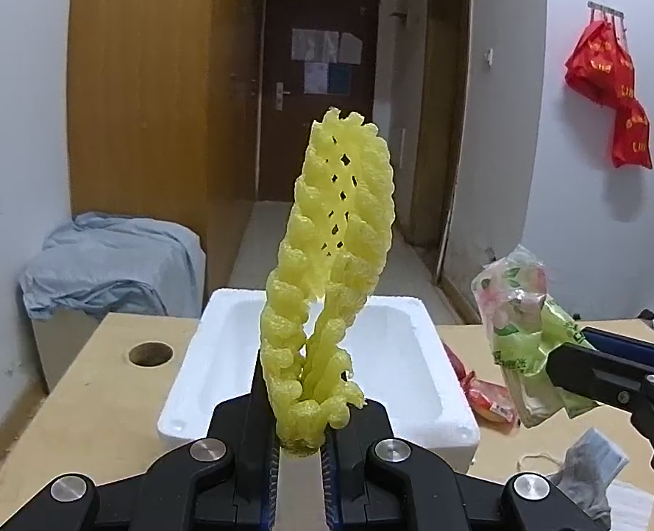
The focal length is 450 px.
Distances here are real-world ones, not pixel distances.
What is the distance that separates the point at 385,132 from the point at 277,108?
1024mm

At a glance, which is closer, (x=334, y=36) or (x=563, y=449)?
(x=563, y=449)

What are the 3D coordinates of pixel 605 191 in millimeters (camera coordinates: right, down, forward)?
(1216, -303, 1681)

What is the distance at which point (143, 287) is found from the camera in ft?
4.241

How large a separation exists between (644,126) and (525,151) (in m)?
0.569

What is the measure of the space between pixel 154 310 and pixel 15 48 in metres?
0.978

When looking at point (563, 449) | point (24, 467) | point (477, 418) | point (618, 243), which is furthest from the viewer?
point (618, 243)

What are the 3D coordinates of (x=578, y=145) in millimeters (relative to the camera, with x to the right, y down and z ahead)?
(1037, -472, 1604)

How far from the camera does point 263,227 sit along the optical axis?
139.38 inches

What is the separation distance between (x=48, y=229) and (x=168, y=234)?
471 mm

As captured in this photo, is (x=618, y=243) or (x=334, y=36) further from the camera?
(x=334, y=36)

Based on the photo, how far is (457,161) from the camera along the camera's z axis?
8.042 feet

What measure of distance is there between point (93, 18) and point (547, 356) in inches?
72.52

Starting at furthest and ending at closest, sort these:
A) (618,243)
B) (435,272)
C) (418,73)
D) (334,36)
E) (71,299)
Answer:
(334,36)
(418,73)
(435,272)
(618,243)
(71,299)

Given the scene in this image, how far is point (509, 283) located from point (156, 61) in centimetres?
166.0

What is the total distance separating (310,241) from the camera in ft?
0.296

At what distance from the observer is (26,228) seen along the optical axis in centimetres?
130.4

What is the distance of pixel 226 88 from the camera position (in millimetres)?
1950

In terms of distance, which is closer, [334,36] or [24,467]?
[24,467]

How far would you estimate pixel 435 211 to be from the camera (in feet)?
10.368

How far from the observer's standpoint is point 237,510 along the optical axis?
70mm

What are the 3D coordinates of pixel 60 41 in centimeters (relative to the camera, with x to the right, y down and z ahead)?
(-99.5, -84.1, 133.9)

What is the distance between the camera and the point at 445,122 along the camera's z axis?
295.2cm
